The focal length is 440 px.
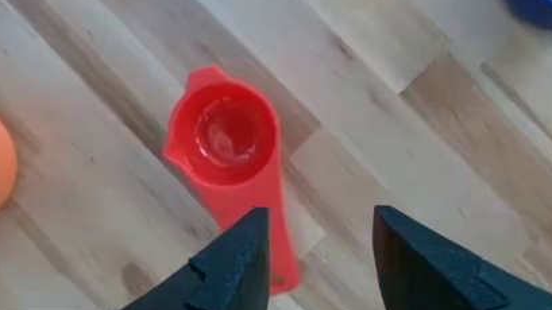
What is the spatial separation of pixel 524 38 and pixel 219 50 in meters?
0.181

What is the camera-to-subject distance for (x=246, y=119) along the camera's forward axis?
255 mm

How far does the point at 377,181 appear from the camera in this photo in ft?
0.857

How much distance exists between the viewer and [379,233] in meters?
0.100

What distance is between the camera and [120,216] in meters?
0.281

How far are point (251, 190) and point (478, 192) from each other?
0.437 ft

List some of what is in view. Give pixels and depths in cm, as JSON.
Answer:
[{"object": "red cup", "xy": [227, 147], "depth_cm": 26.4}]

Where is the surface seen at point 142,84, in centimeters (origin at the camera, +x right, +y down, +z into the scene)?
(-8.4, -4.5, 27.7)

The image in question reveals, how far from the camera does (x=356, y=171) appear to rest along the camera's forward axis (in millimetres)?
263

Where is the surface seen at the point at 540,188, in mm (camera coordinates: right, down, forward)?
(154, 19, 250)

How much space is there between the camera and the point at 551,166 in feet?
0.817

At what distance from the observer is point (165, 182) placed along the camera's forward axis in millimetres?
277

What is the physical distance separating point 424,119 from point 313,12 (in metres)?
0.092

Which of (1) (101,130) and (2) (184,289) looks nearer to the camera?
(2) (184,289)

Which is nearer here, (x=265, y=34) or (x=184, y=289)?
(x=184, y=289)

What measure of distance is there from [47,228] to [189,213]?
3.76 inches

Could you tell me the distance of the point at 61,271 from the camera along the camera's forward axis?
28.6cm

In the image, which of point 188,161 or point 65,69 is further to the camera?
point 65,69
